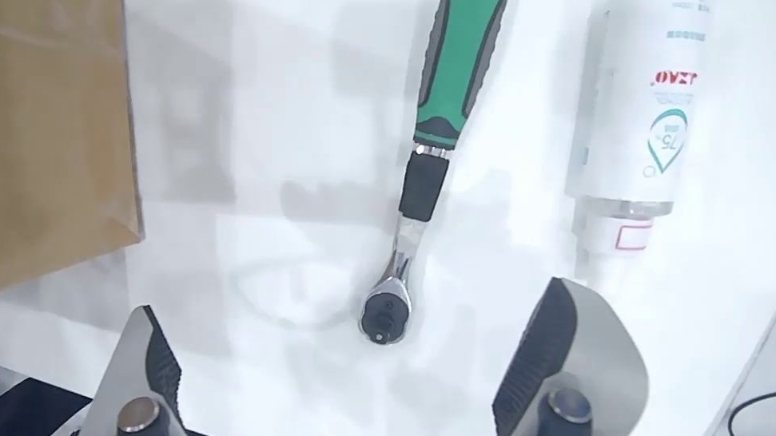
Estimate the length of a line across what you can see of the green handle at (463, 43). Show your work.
True span ~ 2.9 cm
Edges: (430, 34), (491, 51)
Span in the image = sqrt((491 - 430)**2 + (51 - 34)**2) = 63 px
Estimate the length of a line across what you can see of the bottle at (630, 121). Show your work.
True span ~ 4.0 cm
Edges: (594, 115), (690, 131)
Span in the image = sqrt((690 - 594)**2 + (131 - 115)**2) = 97 px
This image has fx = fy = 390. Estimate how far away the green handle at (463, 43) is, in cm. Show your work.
Distance = focal length * true span / span in the image = 390 * 2.9 / 63 = 18.0 cm
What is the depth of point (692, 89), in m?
0.154
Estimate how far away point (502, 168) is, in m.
0.211
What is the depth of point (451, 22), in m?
0.173
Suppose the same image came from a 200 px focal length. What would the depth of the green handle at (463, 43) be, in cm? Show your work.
Distance = focal length * true span / span in the image = 200 * 2.9 / 63 = 9.2 cm
